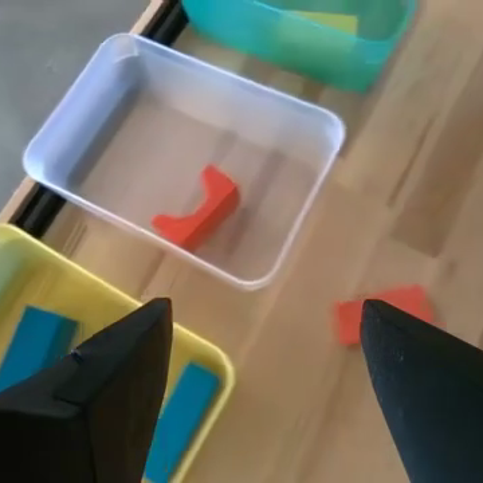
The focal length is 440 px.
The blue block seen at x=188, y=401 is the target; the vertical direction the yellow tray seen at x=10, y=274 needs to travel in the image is down.
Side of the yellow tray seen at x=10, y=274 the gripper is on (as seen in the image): right
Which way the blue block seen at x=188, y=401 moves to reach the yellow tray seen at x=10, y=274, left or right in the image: left.
